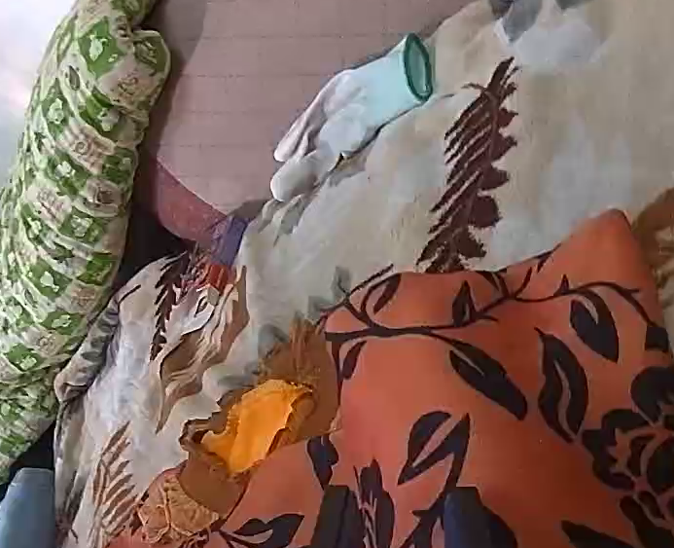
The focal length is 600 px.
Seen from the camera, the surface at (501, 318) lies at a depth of 183 millimeters.
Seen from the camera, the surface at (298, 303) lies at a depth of 390 millimeters.
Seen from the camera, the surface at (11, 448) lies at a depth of 672 millimeters.
